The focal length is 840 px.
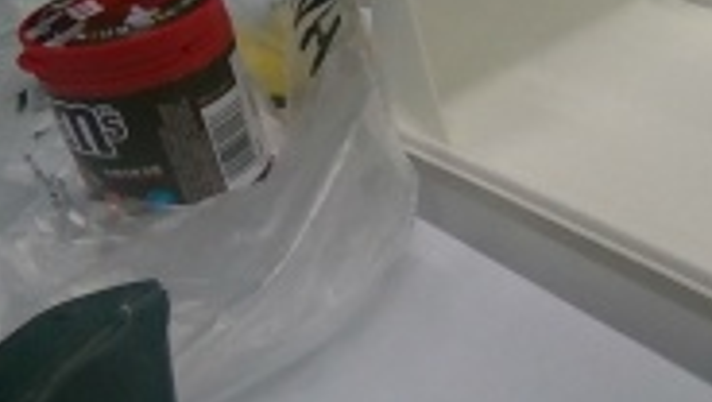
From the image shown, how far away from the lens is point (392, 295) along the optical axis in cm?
26.0

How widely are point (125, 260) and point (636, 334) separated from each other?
144 mm

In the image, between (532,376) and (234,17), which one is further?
(234,17)

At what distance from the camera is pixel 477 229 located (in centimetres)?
26.8

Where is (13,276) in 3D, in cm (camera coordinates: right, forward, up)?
(-9.2, 24.8, -2.1)

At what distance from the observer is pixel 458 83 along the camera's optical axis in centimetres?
34.8

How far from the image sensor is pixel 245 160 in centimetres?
30.6

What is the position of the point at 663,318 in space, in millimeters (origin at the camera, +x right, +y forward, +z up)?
(83, 216, -32)

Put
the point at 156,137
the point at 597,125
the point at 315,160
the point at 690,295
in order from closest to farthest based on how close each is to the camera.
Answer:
the point at 690,295 → the point at 315,160 → the point at 156,137 → the point at 597,125

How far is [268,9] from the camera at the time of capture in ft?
1.41

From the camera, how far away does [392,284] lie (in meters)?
0.27

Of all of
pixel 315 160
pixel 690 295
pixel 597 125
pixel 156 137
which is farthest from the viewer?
pixel 597 125

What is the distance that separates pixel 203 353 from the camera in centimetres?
20.6

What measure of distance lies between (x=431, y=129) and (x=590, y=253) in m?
0.10

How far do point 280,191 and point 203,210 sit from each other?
34 mm

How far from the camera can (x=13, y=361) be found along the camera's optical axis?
0.248ft

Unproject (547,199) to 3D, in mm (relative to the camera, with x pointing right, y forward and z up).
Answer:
(56, 240, 1)

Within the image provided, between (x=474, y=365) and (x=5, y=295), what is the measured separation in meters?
0.13

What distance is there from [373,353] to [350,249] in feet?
0.10

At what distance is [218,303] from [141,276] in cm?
3.1

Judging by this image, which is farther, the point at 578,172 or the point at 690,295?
the point at 578,172

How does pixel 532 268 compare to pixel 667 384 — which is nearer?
pixel 667 384

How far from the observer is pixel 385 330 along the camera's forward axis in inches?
9.76
